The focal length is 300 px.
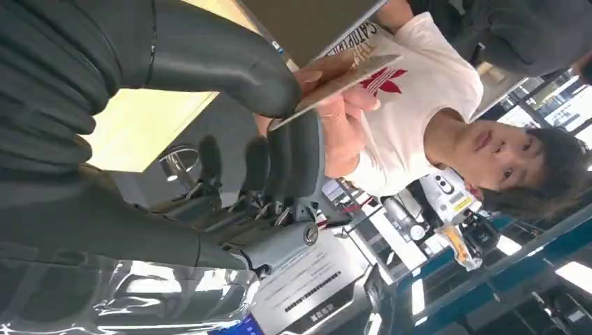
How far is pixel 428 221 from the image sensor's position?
1774 millimetres

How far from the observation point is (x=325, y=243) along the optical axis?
18.431ft

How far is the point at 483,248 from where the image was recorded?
5.390 ft

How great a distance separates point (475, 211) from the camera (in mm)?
1669
